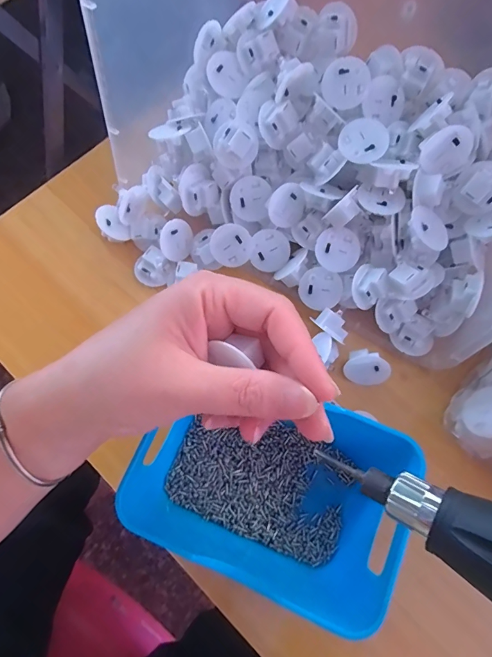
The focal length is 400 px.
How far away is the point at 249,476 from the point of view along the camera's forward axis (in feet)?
0.876

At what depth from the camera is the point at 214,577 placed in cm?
27.8

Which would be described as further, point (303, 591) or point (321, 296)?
point (321, 296)

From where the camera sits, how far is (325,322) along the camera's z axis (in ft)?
0.950

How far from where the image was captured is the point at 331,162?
0.281 meters

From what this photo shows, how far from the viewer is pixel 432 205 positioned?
27.6 cm

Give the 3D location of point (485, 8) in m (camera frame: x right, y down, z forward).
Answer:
(0.282, -0.377, 0.467)

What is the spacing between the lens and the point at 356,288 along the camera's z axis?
0.285m

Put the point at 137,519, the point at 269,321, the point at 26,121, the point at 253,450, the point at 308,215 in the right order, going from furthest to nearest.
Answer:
the point at 26,121, the point at 308,215, the point at 253,450, the point at 137,519, the point at 269,321

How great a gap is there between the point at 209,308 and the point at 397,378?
0.200 metres

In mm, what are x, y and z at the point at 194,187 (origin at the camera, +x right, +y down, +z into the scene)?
(-40, -109, 305)

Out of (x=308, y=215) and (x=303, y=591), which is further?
(x=308, y=215)

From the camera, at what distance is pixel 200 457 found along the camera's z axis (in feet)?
0.877

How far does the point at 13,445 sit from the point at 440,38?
632 millimetres

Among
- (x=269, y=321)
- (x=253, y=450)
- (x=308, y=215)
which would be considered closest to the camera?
(x=269, y=321)

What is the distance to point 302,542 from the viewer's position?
263 mm

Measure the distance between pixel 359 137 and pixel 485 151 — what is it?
0.302 ft

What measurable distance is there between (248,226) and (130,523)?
221 millimetres

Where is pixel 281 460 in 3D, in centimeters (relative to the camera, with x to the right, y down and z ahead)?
(2.5, 9.2, 27.6)

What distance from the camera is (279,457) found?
0.276m

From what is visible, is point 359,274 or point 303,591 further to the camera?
point 359,274

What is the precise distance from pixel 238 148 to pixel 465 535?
0.265 meters

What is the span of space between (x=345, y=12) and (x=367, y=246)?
17.0 cm
